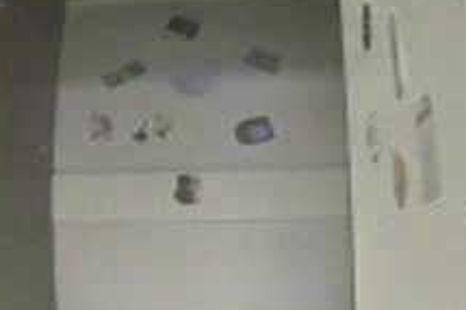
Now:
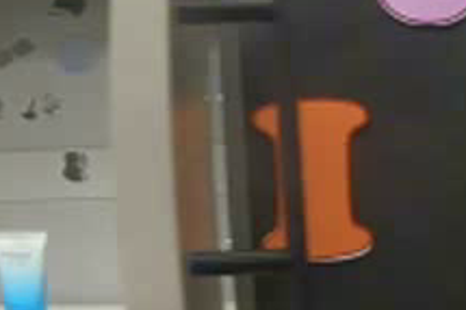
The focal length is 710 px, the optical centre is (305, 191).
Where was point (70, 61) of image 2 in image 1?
[184, 84]
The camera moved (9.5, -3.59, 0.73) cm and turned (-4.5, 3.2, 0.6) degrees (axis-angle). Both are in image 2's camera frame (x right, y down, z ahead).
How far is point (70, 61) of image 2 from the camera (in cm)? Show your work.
In image 1: (184, 84)
Lens distortion: too large to triangulate
Depth: about 88.4 cm
